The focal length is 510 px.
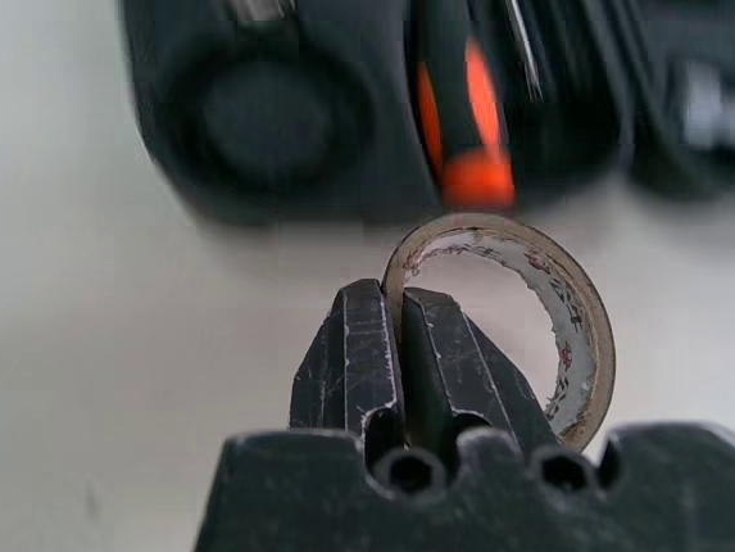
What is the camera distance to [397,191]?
0.135 m

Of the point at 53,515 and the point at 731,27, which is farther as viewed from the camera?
the point at 731,27

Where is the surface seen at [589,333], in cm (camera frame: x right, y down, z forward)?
(4.6, 1.2, 10.7)

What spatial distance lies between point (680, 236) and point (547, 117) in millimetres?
68

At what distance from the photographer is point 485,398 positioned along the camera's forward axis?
6.7 cm

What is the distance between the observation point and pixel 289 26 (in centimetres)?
15.0

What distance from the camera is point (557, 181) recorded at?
159mm

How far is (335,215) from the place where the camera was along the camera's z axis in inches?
5.17

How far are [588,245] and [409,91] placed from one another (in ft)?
0.259

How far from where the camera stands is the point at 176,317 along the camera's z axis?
138mm

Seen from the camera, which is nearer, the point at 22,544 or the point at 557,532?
the point at 557,532

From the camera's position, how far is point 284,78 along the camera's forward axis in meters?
0.146

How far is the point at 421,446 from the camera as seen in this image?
6.9 centimetres

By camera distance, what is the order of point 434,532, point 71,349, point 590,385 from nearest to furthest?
point 434,532
point 590,385
point 71,349

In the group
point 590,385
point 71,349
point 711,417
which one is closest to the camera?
point 590,385

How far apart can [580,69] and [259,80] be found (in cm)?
10.2

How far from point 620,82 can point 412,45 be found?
0.218 ft

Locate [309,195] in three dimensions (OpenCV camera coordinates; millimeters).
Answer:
(-15, -21, 136)

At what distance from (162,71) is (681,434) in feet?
0.448

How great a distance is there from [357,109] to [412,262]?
0.167 ft

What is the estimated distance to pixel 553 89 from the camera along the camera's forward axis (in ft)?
0.553

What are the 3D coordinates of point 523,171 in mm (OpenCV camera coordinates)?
(49, -33, 162)

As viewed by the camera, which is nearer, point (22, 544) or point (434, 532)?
point (434, 532)
